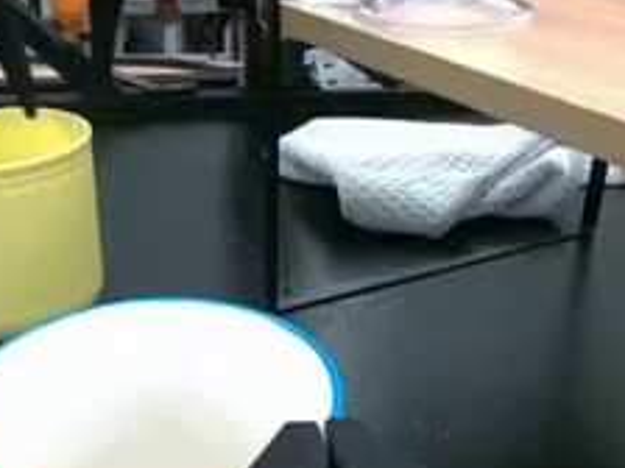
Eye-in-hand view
Kindly provide the distance between the point at <470, 87> and the point at <350, 399>.
(A) 378 mm
(B) 96 mm
(C) 152 mm
(D) 240 mm
-> (C) 152 mm
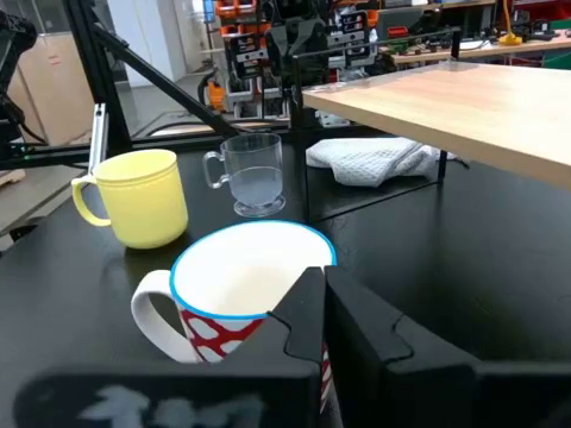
Kindly provide the distance between the point at <312, 194> and the point at <110, 256>.
(A) 112 mm
(B) 393 mm
(C) 258 mm
(D) 170 mm
-> (C) 258 mm
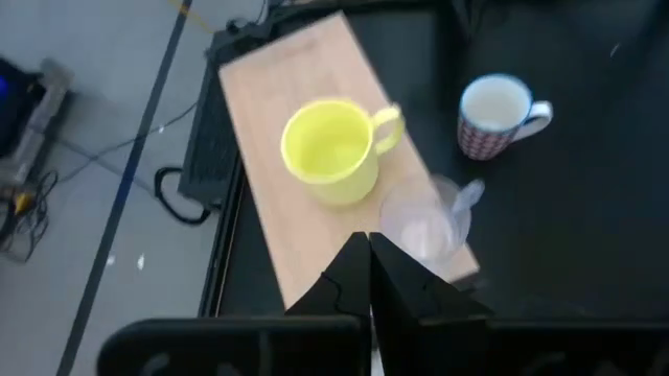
Kindly provide the distance between the point at <47, 20> and the point at <518, 54>.
(A) 3071 mm
(B) 4649 mm
-> (A) 3071 mm
